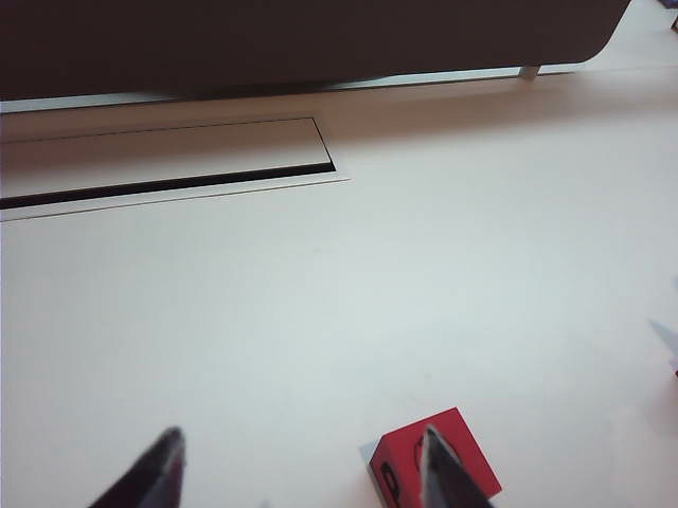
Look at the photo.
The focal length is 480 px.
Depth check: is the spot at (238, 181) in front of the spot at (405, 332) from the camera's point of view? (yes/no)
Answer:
No
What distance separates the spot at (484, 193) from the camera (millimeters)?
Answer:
About 501 mm
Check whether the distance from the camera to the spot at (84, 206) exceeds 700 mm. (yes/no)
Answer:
No
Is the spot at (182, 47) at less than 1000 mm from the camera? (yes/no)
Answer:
Yes
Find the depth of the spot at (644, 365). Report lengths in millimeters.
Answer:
About 388 mm
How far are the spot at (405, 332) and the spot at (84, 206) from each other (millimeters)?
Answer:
About 300 mm
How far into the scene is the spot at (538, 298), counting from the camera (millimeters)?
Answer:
About 419 mm
